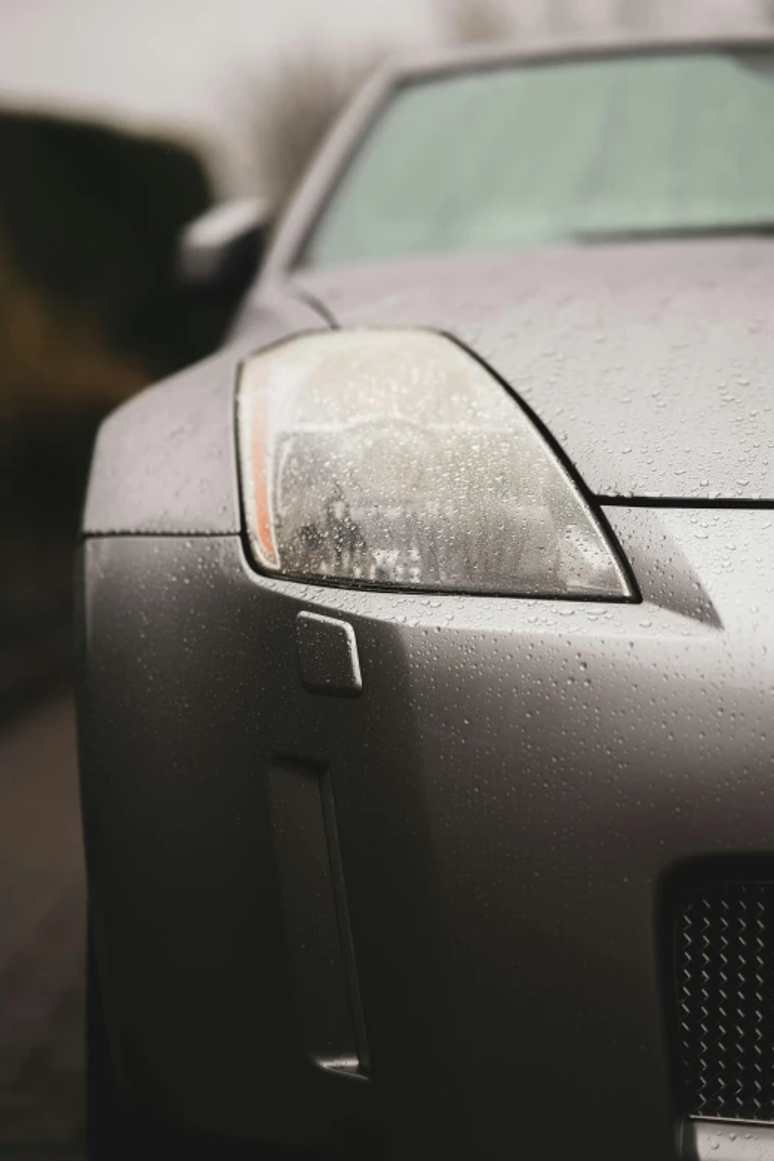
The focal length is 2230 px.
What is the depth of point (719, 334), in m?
2.39
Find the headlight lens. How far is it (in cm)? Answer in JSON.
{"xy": [408, 475], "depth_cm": 228.2}
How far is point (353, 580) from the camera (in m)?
2.21
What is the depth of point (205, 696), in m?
2.20
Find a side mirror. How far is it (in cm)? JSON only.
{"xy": [223, 248], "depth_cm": 335.0}
